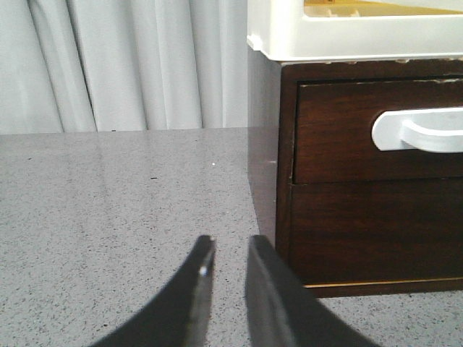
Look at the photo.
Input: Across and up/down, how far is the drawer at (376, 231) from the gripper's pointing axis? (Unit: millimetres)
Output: 123 mm right and 89 mm down
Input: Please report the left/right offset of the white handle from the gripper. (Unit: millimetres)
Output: 131 mm right
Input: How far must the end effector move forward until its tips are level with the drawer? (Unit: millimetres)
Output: 159 mm
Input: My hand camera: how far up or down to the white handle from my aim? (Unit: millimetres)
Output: 4 mm up
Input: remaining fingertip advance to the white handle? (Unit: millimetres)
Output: 139 mm
